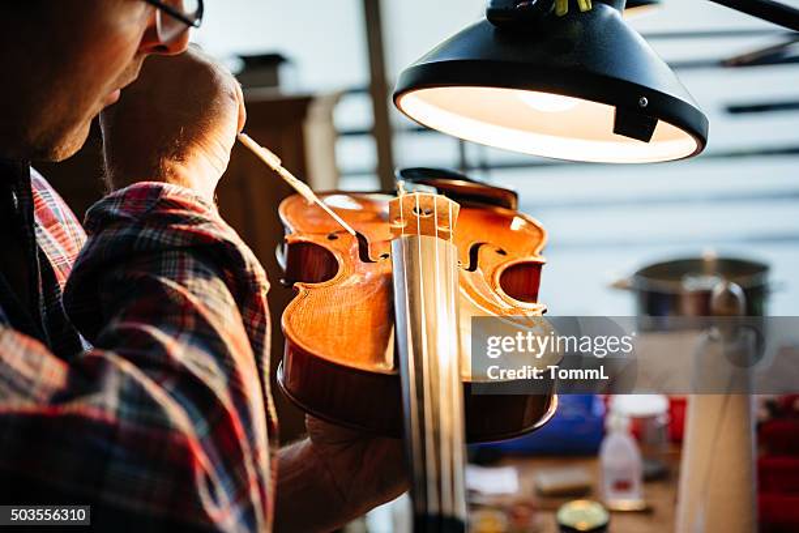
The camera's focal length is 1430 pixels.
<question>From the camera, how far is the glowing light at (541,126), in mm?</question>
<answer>approximately 931 millimetres</answer>
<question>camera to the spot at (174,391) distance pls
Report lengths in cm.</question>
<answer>approximately 68.7 centimetres</answer>
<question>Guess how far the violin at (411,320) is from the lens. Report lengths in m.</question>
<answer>approximately 0.812 metres</answer>
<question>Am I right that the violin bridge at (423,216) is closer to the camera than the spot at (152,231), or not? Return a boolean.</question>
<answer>false</answer>
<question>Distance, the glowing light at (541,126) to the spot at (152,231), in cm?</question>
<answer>approximately 30.1 centimetres</answer>
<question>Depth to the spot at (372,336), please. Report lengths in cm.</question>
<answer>approximately 82.4 centimetres</answer>
